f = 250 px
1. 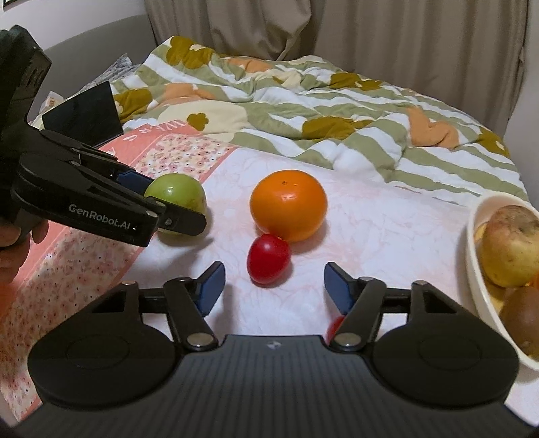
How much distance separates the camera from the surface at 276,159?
11.0 inches.
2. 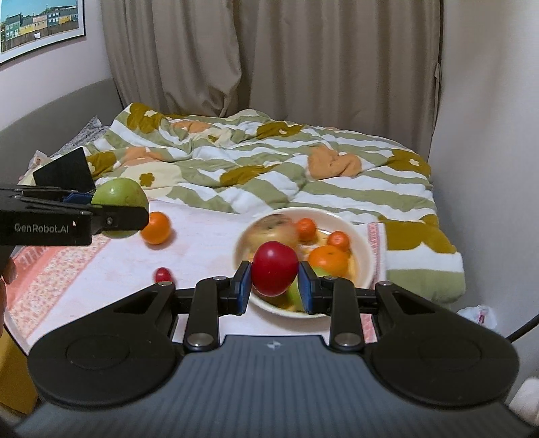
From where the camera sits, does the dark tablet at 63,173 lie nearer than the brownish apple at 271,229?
No.
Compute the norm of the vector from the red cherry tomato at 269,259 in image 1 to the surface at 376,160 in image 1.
17.9 inches or so.
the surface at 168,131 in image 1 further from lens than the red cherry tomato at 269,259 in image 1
Yes.
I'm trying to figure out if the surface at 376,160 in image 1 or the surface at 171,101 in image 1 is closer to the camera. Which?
That's the surface at 376,160 in image 1.
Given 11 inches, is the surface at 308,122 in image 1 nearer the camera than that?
No.
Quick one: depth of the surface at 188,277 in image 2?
Depth: 13.6 inches.
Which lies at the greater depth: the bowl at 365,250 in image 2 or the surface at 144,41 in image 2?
The surface at 144,41 in image 2, it's more distant.
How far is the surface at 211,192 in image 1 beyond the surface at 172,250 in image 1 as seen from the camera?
Estimated 1.8 inches.
